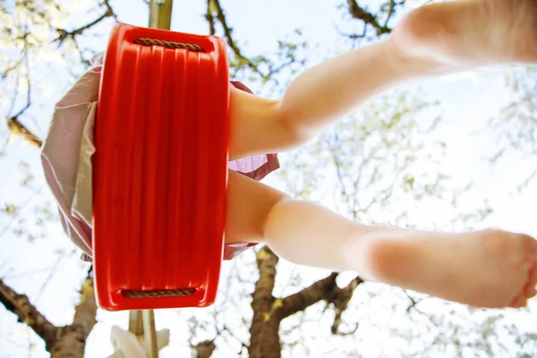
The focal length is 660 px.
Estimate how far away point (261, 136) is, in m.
1.086
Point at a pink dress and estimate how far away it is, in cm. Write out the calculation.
Position in the image: (80, 150)
Edges: (43, 149), (276, 168)
Span in pixels = √((276 - 43)² + (168 - 149)²) = 234 px
True span ≈ 35.0 cm
Depth = focal length · true span / span in pixels = 660 · 35.0 / 234 = 98.7 cm
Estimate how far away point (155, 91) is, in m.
0.984
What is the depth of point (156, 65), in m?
1.001
